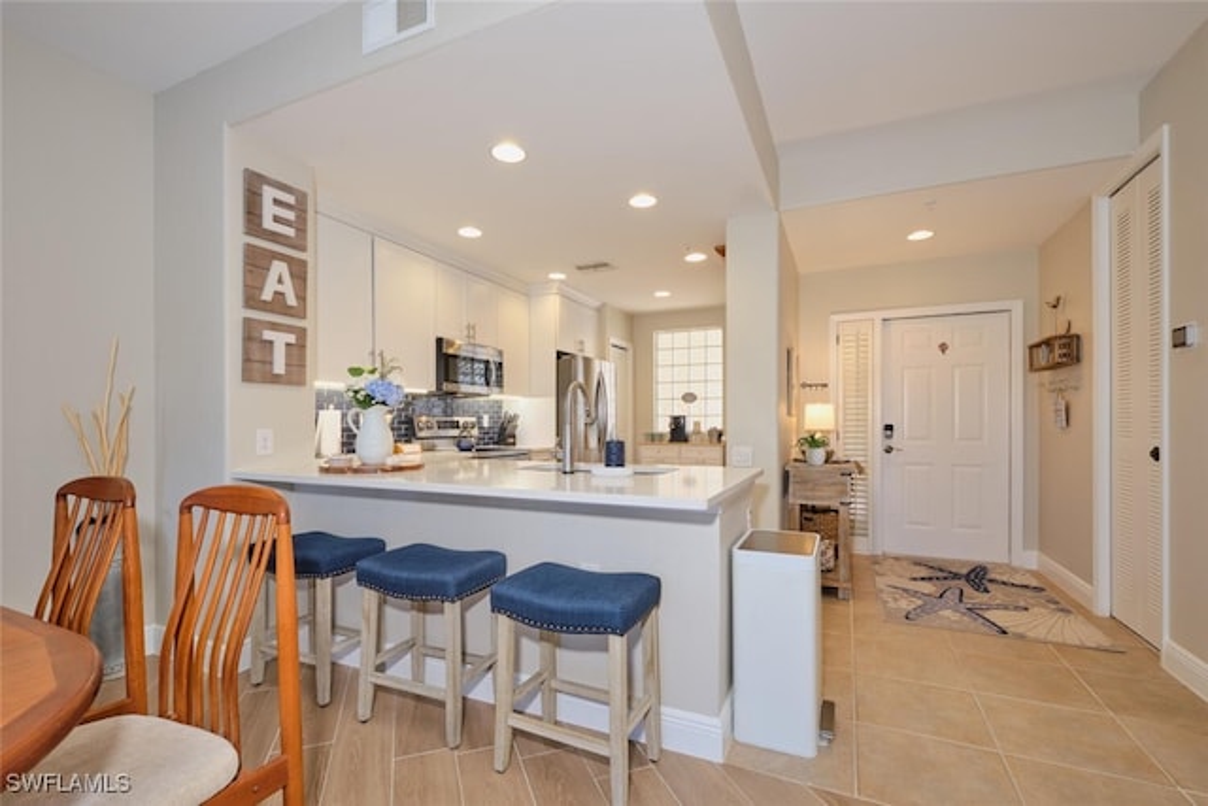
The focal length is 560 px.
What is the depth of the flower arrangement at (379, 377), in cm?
249.3
